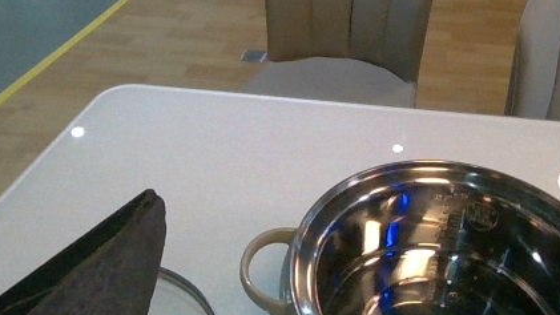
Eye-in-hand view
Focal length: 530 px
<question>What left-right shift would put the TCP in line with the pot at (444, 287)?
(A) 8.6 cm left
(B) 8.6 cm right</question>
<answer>(B) 8.6 cm right</answer>
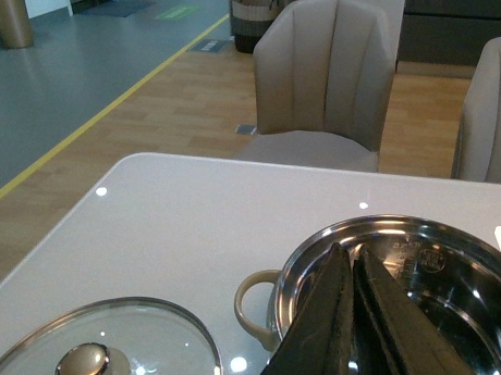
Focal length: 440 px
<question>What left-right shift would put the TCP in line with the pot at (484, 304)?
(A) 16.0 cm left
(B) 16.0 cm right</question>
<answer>(B) 16.0 cm right</answer>
